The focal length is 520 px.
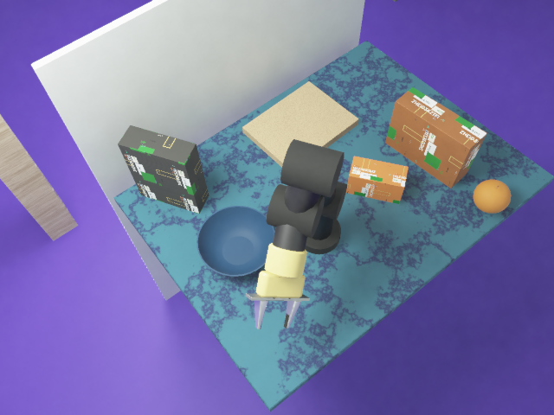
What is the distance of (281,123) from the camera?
4.647 ft

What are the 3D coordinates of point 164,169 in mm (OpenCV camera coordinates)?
(-257, -88, 1166)

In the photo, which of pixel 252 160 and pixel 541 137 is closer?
pixel 252 160

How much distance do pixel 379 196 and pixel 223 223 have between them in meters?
0.391

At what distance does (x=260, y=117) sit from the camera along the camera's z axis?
1430mm

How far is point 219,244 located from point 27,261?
4.264 feet

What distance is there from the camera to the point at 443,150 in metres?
1.250

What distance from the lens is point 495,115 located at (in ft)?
8.172

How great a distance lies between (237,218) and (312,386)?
0.893m

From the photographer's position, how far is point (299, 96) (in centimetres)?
146.6

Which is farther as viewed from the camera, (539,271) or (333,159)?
(539,271)

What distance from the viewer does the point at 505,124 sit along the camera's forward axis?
246.0 centimetres

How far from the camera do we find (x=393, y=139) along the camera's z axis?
1.366 m

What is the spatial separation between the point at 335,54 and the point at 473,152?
1.946ft

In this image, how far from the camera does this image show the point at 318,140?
4.534ft

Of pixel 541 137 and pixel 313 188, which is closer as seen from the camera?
pixel 313 188

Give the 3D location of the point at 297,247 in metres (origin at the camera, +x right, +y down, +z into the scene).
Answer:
(0.037, 0.073, 0.941)
